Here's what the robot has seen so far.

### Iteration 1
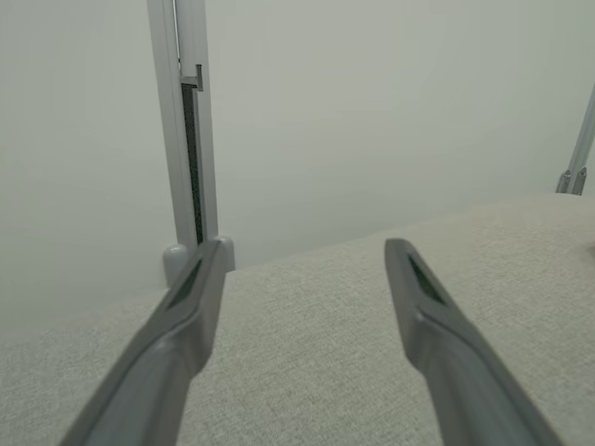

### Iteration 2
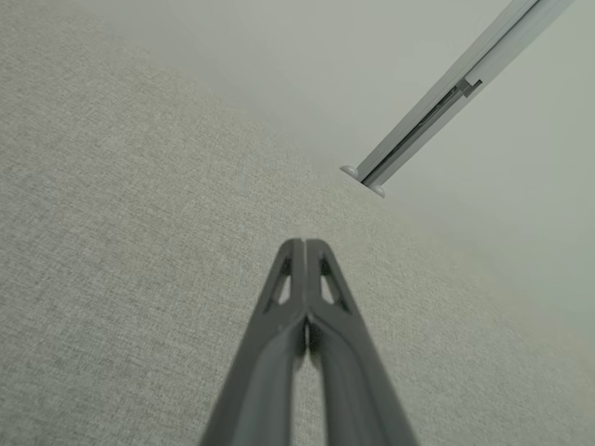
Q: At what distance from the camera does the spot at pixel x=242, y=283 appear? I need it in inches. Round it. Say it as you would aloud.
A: nine inches
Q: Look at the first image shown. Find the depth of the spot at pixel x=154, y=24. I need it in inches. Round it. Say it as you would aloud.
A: twenty inches
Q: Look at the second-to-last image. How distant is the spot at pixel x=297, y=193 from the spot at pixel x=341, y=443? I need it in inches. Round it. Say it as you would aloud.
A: twenty-two inches
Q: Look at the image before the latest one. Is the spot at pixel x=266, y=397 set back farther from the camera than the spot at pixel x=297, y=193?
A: no
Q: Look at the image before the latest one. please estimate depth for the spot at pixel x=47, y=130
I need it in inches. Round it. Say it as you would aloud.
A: twenty inches
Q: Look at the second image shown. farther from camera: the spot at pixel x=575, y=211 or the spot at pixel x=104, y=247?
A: the spot at pixel x=575, y=211
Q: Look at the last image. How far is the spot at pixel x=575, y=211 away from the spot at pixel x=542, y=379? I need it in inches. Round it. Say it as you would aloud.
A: twenty-three inches
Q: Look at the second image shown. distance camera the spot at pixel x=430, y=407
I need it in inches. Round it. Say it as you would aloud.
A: ten inches
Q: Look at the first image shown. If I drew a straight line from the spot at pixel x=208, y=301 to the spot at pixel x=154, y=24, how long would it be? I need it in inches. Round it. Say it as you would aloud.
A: twenty-one inches
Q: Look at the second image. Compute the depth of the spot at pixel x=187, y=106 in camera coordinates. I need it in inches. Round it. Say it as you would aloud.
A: fourteen inches
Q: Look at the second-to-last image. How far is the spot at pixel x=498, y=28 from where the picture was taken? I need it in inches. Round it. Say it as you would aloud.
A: thirty inches
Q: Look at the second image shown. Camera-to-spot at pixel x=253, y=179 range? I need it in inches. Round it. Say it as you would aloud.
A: thirteen inches
